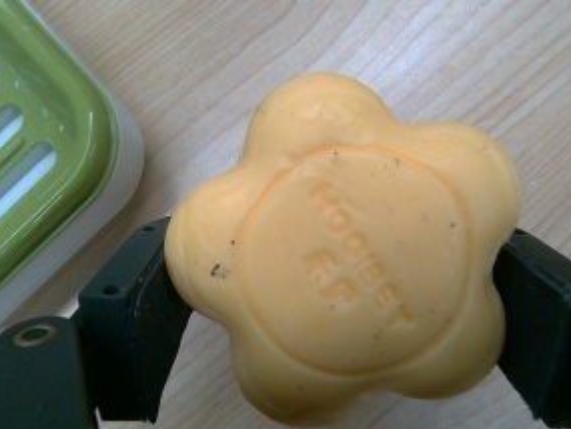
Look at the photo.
| required jaw opening for the yellow flower-shaped soap | 52 millimetres. |
| the yellow flower-shaped soap z-depth | 59 millimetres. |
